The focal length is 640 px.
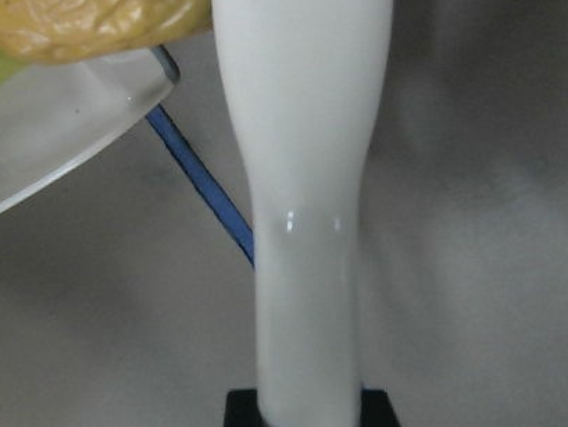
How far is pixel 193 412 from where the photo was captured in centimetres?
27.9

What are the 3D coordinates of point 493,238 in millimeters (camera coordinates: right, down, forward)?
(69, 8, 214)

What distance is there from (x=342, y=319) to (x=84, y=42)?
0.309 ft

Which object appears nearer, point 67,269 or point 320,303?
point 320,303

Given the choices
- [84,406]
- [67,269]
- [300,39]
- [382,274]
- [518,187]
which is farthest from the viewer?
[84,406]

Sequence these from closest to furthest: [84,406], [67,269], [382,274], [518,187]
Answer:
[518,187] → [382,274] → [67,269] → [84,406]

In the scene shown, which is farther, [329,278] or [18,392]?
[18,392]

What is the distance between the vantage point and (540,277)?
0.215 metres

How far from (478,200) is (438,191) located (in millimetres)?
13

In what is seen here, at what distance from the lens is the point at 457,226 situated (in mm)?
216

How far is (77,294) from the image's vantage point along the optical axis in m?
0.270

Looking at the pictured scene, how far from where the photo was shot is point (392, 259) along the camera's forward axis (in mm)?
227

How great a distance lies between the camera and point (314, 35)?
13.2 cm

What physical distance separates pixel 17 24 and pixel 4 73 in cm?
6.6

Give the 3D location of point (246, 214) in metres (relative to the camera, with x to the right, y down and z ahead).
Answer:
(-0.014, 0.000, 0.234)

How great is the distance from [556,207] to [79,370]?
20.8 centimetres

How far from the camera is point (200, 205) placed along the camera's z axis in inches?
9.35

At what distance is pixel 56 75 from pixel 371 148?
0.383ft

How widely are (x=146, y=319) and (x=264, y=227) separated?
0.456 ft

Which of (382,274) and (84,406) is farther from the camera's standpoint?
(84,406)

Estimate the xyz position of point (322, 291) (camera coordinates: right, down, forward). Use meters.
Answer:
(0.008, 0.017, 0.141)

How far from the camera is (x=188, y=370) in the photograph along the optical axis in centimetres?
27.1

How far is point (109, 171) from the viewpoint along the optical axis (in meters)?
0.242
